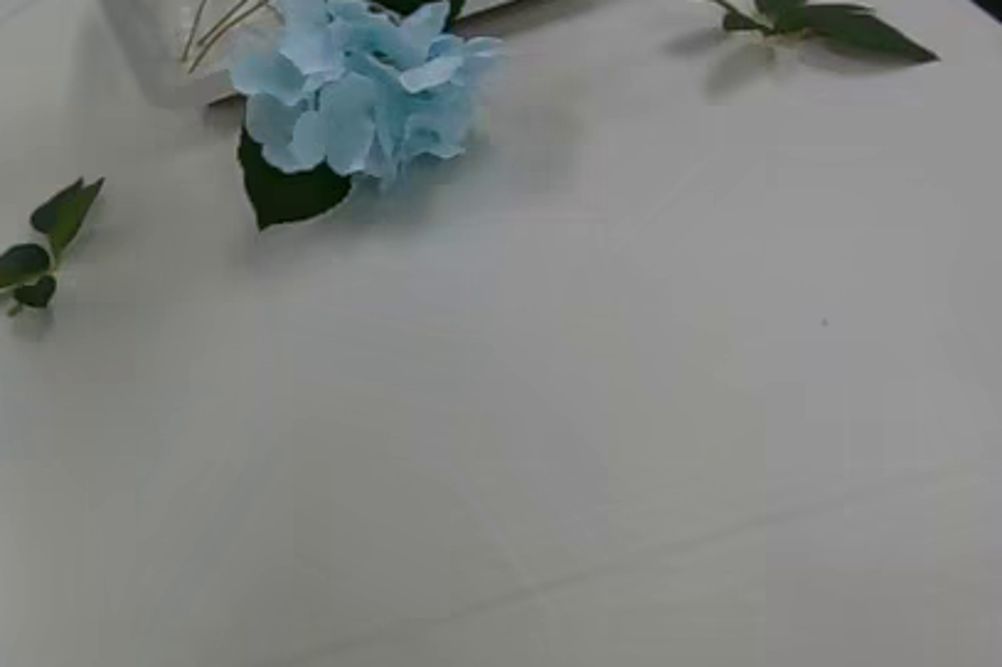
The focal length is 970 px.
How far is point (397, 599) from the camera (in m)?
0.412
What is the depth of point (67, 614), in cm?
45.0
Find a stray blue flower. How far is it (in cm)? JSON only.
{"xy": [348, 94], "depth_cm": 53.2}
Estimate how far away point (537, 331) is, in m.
0.492
